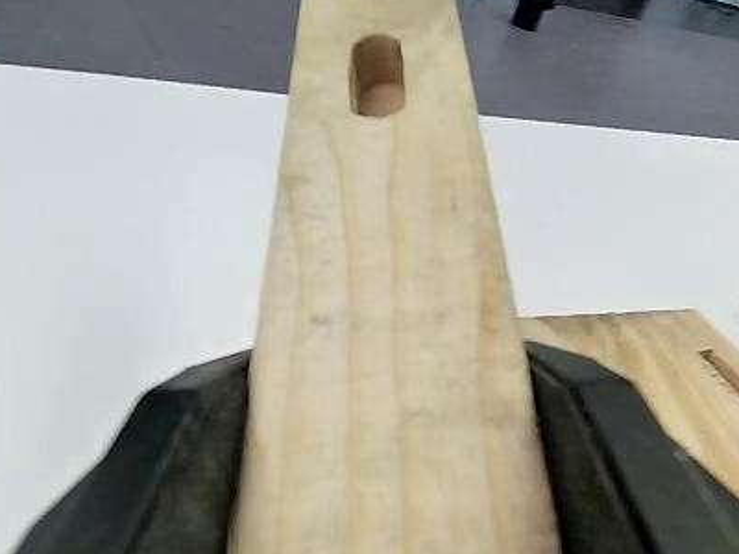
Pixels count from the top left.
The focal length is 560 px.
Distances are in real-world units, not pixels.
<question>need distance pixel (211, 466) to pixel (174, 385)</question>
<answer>1.2 cm</answer>
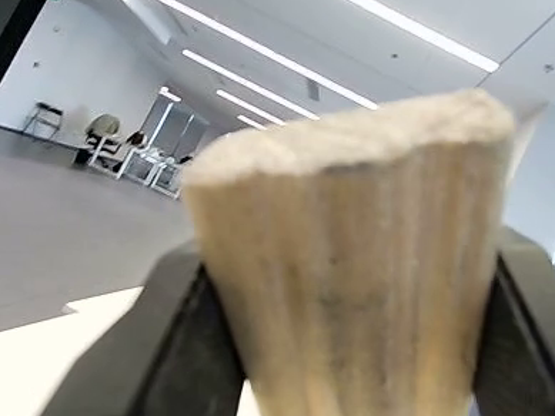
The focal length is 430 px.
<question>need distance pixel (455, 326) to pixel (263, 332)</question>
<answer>3.2 cm</answer>
